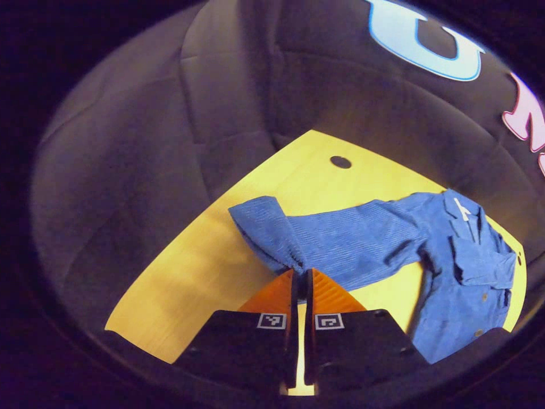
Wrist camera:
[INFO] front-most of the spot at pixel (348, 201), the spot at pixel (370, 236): the spot at pixel (370, 236)
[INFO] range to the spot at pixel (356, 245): 207 mm
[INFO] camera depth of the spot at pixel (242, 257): 213 mm
